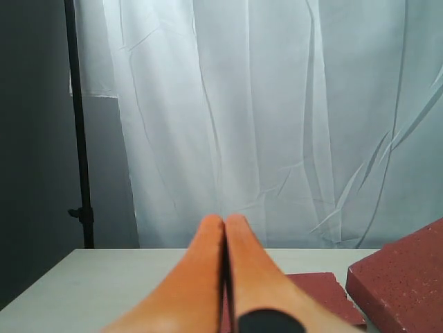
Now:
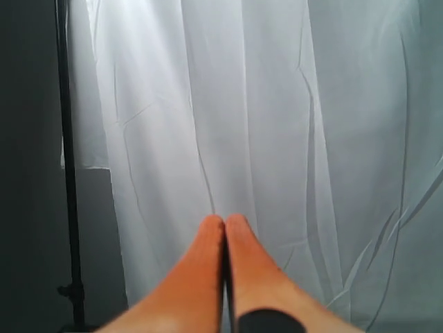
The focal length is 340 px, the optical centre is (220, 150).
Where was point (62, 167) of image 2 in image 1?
[70, 94]
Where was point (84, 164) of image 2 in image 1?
[92, 91]
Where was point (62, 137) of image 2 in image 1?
[70, 64]
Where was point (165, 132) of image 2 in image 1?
[168, 58]
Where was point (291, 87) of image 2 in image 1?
[292, 11]
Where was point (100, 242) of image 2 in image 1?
[108, 166]
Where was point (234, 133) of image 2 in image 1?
[235, 58]
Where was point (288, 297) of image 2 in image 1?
on the gripper
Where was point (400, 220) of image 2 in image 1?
[392, 141]
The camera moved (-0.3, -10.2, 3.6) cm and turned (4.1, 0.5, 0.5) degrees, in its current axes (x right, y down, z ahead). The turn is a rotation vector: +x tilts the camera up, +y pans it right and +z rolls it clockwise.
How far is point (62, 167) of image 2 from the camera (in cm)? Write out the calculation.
Match in image 1: (70, 94)
Lens distortion: small
Without the rotation = (70, 94) rotated by (-4.1, -0.5, -0.5) degrees = (67, 120)
Shift in y = 120 - 167 = -47 px
Pixels from centre = 120 - 150 = -30 px
Depth = (focal length * move down - pixels from centre * move ahead) / shift = (340 * (-10.2) - (-30) * 3.6) / (-47) = (-3468 - (-108)) / (-47) = -3360 / (-47) = 71.5 cm
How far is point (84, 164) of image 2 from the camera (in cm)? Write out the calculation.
Match in image 1: (92, 91)
Lens distortion: small
Without the rotation = (92, 91) rotated by (-4.1, -0.5, -0.5) degrees = (89, 117)
Shift in y = 117 - 164 = -47 px
Pixels from centre = 117 - 150 = -33 px
Depth = (focal length * move down - pixels from centre * move ahead) / shift = (340 * (-10.2) - (-33) * 3.6) / (-47) = (-3468 - (-118.8)) / (-47) = -3349.2 / (-47) = 71.3 cm
